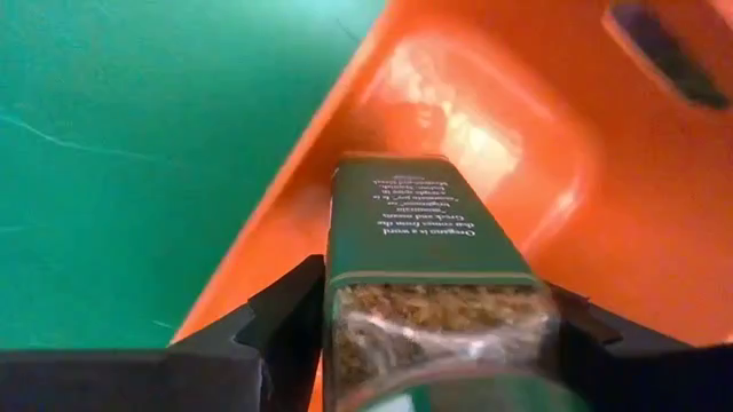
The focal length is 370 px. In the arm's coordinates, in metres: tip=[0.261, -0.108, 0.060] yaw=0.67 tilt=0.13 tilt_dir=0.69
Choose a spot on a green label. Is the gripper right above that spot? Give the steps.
Green label: at (426, 245)
Spot straight below the gripper: (375, 198)
Gap right in the image ≈ -0.003 m
Gap up in the image ≈ 0.022 m (measured parallel to the ground, though from here the point appears below the landing spot)
Image right, in the arm's axes = (cos(yaw), sin(yaw)) = (cos(0.67), sin(0.67)) = (0.784, 0.621)
Image up, in the arm's axes = (-sin(yaw), cos(yaw)) = (-0.621, 0.784)
Move = gap right * image right + gap up * image up = -0.003 * (0.784, 0.621) + 0.022 * (-0.621, 0.784) = (-0.016, 0.015) m
New position = tip + move = (0.261, -0.108) + (-0.016, 0.015) = (0.245, -0.093) m
Distance to move = sqrt((-0.016)^2 + 0.015^2) = 0.022 m
Lined up (within 0.02 m)? 0.022 >= 0.02, so no
